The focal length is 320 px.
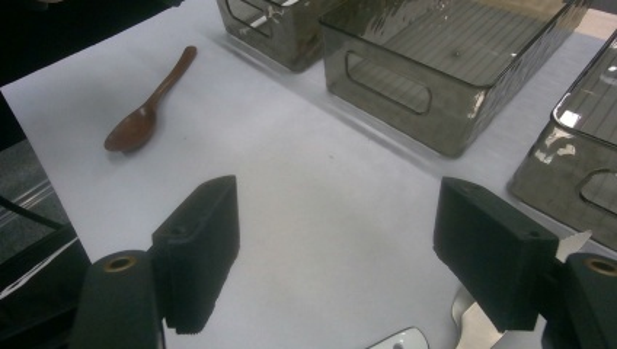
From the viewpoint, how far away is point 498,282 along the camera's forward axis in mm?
74

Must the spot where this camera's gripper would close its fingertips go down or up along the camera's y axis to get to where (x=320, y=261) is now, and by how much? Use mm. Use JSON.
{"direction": "down", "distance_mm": 53}

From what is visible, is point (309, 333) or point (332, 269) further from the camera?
point (332, 269)

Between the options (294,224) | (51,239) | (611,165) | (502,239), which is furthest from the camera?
(51,239)

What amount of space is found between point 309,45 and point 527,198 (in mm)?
248

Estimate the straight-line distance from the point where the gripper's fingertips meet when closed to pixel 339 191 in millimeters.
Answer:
149

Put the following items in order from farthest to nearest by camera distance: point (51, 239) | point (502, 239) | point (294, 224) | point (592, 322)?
1. point (51, 239)
2. point (294, 224)
3. point (502, 239)
4. point (592, 322)

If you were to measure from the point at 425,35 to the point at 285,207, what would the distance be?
266 mm

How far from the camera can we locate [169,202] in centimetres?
27.3

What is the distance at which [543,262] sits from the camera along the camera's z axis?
68 mm

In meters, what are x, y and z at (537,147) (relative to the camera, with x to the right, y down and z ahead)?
(0.146, -0.018, 0.198)

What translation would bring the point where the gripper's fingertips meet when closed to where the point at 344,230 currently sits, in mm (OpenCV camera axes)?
(19, 33, 127)

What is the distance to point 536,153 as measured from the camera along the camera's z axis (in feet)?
0.661

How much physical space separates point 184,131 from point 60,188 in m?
0.126

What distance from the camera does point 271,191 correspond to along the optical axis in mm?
268

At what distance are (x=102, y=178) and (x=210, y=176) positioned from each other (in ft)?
0.356

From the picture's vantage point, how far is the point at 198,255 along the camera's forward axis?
6.9 centimetres

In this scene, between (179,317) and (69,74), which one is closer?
(179,317)

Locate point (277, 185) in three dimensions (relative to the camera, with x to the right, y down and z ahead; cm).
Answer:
(-2.6, 0.8, 27.1)

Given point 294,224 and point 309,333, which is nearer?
point 309,333

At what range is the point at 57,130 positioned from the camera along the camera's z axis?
1.142ft

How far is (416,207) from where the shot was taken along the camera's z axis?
243 mm

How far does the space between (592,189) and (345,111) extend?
7.95 inches

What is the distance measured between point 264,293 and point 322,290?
0.133ft

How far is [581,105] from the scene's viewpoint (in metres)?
0.280

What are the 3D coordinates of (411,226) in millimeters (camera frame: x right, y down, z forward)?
(77, 38, 235)

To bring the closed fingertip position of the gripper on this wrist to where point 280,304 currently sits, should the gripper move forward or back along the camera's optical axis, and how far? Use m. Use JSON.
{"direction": "forward", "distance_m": 0.101}
